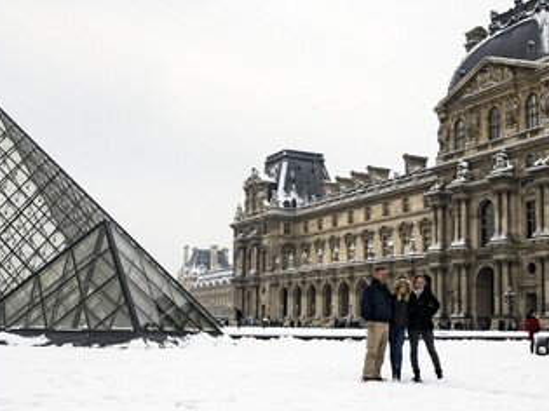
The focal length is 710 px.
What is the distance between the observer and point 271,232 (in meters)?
70.8

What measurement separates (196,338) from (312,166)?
61.4 m

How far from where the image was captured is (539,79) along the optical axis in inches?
1684

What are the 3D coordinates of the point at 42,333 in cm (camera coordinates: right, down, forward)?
(-568, 316, 1741)

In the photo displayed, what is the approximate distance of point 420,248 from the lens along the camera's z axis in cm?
5538

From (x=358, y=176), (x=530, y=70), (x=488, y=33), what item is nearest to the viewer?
(x=530, y=70)

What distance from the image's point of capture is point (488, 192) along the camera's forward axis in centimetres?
4517

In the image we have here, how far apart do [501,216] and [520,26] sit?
42.3 feet

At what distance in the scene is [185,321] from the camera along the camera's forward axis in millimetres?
19821

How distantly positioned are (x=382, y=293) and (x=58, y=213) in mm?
19664

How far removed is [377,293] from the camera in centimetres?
959

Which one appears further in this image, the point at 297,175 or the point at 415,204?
the point at 297,175

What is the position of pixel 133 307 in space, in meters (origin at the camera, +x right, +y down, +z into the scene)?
(-3.46, 2.51, 17.34)

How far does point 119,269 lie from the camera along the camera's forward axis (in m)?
18.2

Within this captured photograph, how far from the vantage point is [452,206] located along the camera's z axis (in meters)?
48.4

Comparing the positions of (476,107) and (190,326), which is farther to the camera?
(476,107)

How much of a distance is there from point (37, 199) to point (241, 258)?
4794cm

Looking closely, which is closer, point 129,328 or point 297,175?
point 129,328

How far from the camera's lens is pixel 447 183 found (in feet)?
162

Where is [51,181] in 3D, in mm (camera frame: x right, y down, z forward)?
(-8405, -858, 27122)

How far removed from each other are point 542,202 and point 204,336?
95.2ft

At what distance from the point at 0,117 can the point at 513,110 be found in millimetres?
30320

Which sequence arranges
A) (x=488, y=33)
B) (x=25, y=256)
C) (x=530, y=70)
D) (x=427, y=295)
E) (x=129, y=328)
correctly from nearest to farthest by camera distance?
(x=427, y=295)
(x=129, y=328)
(x=25, y=256)
(x=530, y=70)
(x=488, y=33)
